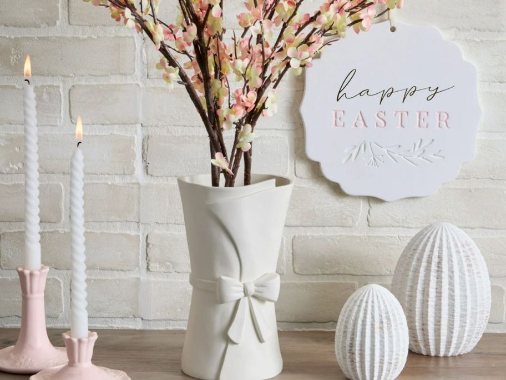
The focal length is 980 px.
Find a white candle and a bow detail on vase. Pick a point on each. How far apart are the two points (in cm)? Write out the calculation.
White candle: at (78, 243), depth ≈ 110.8 cm
Bow detail on vase: at (251, 299), depth ≈ 118.5 cm
Offset in the image plane ≈ 20.8 cm
Depth offset = 118.5 − 110.8 = 7.7 cm
Total distance = √(offset in the image plane² + depth offset²) = √(20.8² + 7.7²) = 22.2 cm
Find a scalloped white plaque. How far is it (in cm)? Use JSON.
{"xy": [390, 112], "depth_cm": 136.2}
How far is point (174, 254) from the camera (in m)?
1.386
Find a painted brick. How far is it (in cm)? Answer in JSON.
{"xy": [199, 154], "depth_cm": 137.6}
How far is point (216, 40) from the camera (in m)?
1.141
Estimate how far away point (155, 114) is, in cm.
137.3
